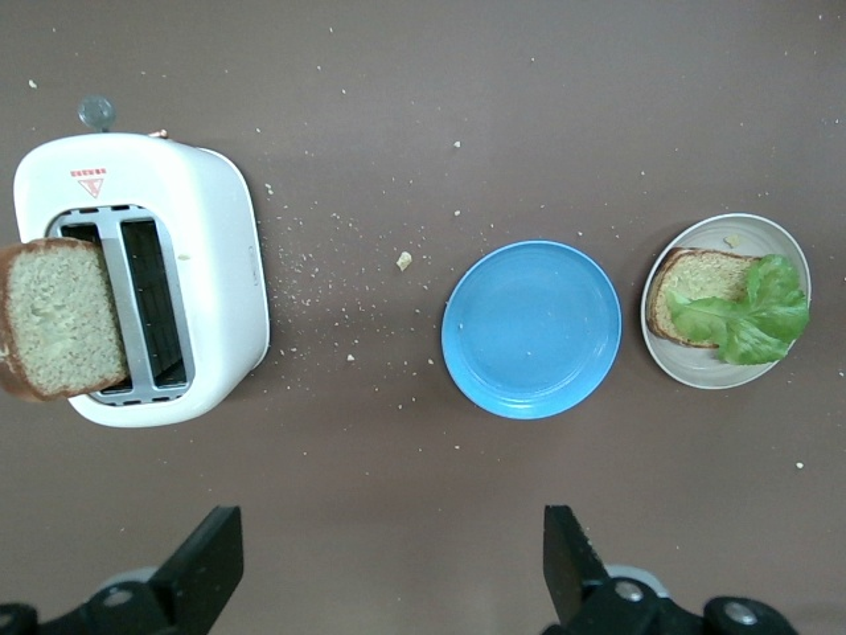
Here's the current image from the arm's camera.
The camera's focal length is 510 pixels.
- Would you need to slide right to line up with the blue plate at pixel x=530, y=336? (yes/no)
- Yes.
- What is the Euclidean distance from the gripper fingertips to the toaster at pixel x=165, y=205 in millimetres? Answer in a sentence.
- Measured at the fingertips, my distance to the toaster is 305 mm.
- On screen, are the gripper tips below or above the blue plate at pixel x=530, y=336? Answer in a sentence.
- The gripper tips appear below the blue plate at pixel x=530, y=336 in the 2D image.
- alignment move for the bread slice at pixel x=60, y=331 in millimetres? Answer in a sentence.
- The alignment correction needed for the bread slice at pixel x=60, y=331 in the gripper frame is 232 mm to the left and 42 mm up.
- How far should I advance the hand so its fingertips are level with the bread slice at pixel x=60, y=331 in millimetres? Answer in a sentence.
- Depth-wise, along the approach, the bread slice at pixel x=60, y=331 lies in front of the fingers by 173 mm.
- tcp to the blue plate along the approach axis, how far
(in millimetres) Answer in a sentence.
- Only counting the approach direction, the blue plate is forward of the fingertip plane by 411 mm.
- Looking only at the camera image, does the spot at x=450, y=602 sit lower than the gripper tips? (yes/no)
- Yes.
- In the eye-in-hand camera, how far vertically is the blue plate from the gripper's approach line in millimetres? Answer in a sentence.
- For the arm to point straight at the blue plate, its up/down shift in the gripper's own frame is 11 mm up.
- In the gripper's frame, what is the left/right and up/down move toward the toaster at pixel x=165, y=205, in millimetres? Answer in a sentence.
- Aligning the claw with the toaster at pixel x=165, y=205 in the gripper frame takes 178 mm to the left and 128 mm up.
